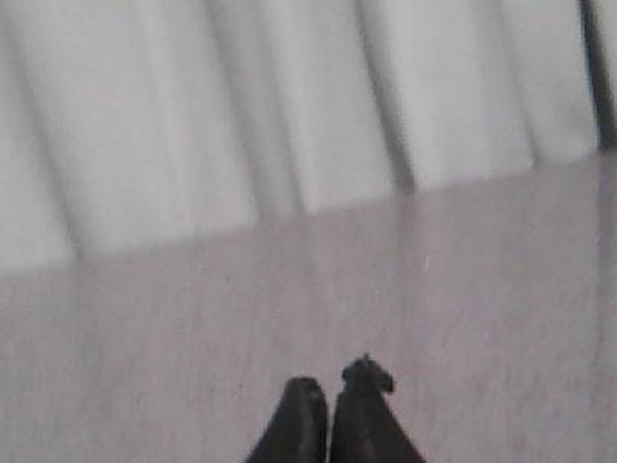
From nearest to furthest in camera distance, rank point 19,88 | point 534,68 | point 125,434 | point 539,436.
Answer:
point 539,436, point 125,434, point 19,88, point 534,68

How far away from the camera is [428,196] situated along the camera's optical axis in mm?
679

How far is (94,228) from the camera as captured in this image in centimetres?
64.4

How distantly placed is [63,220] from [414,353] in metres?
0.360

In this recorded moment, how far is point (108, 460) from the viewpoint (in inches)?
13.06

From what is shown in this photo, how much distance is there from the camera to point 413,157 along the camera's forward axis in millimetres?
715

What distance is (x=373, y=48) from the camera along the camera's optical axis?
695 mm

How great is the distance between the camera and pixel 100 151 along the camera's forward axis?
0.627m

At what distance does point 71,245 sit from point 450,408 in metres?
0.405

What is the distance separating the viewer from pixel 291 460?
0.087 metres

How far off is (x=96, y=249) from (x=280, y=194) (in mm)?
166

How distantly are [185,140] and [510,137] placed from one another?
1.028ft

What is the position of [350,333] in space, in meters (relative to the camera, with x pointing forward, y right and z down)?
(0.421, 0.023, 0.056)

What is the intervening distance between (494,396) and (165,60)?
38.8cm

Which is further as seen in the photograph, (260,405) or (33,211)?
(33,211)

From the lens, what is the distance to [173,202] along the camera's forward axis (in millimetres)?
639

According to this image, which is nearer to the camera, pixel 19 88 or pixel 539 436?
pixel 539 436

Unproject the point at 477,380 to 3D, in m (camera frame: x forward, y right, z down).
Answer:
(0.352, 0.079, 0.069)

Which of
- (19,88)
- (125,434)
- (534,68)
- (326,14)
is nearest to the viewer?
(125,434)

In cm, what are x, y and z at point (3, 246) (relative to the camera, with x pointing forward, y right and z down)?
(60.9, -24.0, 1.2)

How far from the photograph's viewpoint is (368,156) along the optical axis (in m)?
0.699

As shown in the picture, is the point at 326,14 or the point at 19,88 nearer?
the point at 19,88

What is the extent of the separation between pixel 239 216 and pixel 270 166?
5.3 cm
